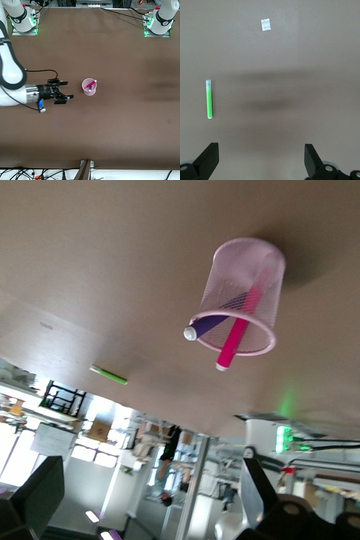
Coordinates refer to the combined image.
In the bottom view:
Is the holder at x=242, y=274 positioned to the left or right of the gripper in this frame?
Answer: right
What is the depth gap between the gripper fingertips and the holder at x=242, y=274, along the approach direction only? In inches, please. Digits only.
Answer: 6.0
